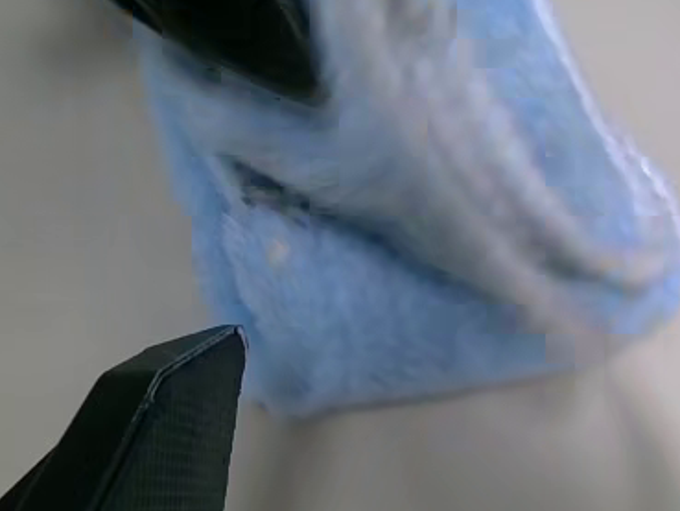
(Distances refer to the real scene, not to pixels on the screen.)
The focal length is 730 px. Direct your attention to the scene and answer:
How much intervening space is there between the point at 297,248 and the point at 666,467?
9.9 centimetres

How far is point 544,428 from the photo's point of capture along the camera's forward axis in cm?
15.6

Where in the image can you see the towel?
(446,194)

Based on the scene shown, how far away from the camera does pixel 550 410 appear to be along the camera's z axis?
159mm

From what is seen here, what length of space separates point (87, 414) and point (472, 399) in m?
0.098

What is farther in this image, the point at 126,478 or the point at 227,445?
the point at 227,445

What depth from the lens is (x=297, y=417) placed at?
0.137 meters

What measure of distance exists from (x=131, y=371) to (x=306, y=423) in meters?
0.064

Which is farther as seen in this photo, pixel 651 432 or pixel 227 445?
pixel 651 432

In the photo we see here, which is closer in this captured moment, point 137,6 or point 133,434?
point 133,434

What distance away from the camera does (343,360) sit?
13.8 cm

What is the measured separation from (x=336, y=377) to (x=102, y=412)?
0.229 feet

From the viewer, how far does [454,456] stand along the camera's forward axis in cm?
14.5

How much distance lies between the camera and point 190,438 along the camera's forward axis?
8.1cm

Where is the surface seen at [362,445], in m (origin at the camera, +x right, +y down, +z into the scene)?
(0.004, 0.037, 0.139)

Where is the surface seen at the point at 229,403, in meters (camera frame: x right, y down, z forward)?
(-0.014, 0.019, 0.096)

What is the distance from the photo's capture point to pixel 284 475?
0.132m

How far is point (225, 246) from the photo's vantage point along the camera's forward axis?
13.6 centimetres
